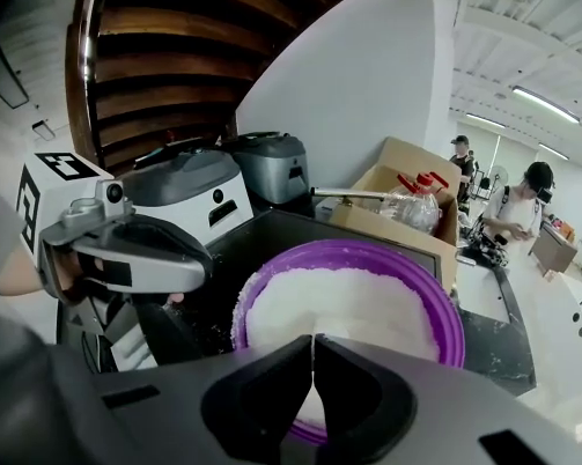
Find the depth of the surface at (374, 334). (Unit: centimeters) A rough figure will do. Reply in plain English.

The surface at (374, 334) appears at a camera distance of 13cm.

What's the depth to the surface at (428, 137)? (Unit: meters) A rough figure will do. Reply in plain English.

Looking through the camera, the surface at (428, 137) is about 0.93m away.

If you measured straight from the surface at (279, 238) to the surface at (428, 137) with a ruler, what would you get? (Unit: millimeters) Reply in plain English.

Taking depth into account, the surface at (279, 238) and the surface at (428, 137) are 1271mm apart.

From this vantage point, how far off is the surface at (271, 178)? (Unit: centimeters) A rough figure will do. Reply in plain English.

The camera sees the surface at (271, 178) at a depth of 108cm.

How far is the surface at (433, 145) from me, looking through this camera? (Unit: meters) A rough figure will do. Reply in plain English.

Seen from the camera, the surface at (433, 145) lies at a depth of 1.07m.

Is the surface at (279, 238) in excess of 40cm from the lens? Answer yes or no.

yes

